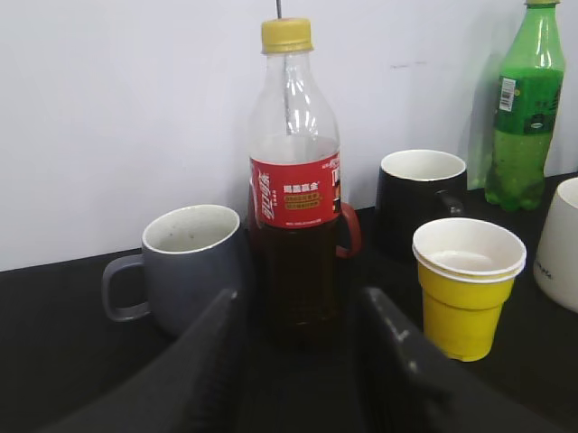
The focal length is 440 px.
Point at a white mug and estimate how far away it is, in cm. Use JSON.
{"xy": [554, 263], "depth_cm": 36.0}
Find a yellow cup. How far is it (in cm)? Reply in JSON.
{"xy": [470, 259], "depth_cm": 33.3}
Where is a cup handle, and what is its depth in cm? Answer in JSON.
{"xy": [129, 313], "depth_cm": 37.2}
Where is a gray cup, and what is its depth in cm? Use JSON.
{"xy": [193, 257], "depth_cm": 31.1}
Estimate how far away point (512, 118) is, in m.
0.475
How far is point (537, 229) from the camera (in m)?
0.474
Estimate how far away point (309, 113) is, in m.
0.269
